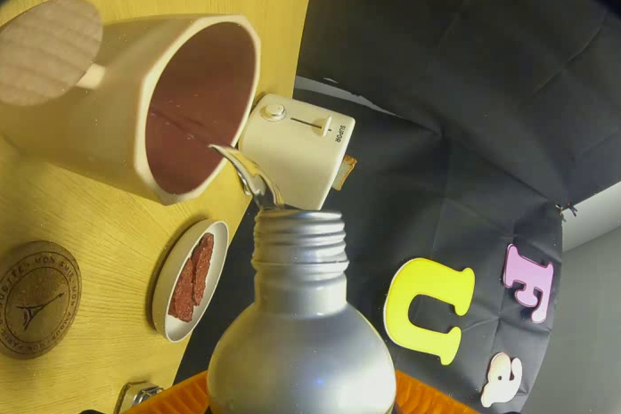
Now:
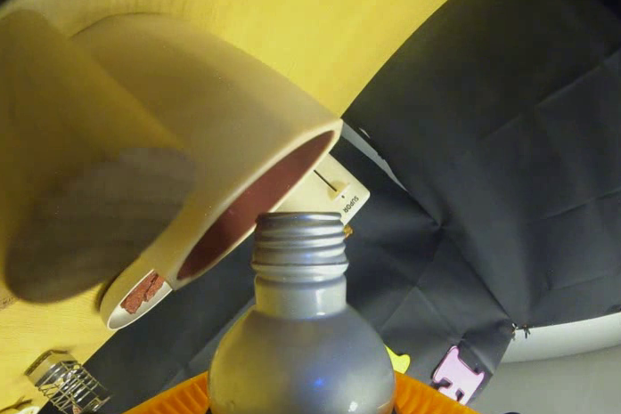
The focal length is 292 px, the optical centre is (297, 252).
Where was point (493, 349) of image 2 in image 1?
[549, 236]
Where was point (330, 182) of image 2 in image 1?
[311, 123]
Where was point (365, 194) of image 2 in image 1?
[351, 121]
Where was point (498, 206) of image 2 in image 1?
[484, 97]
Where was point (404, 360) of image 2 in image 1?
[468, 274]
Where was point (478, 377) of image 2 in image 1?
[548, 270]
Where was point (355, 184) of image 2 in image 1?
[335, 115]
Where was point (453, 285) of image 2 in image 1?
[482, 186]
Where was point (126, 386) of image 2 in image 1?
hidden
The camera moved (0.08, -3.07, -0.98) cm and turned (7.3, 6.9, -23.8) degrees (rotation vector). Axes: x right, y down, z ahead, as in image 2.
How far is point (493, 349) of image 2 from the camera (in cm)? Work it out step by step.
Match in image 1: (549, 236)
Lens distortion: too large to triangulate
Estimated depth ≈ 103.9 cm
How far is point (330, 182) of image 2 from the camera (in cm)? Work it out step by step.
Match in image 1: (311, 123)
Lens distortion: too large to triangulate
Estimated depth ≈ 43.8 cm
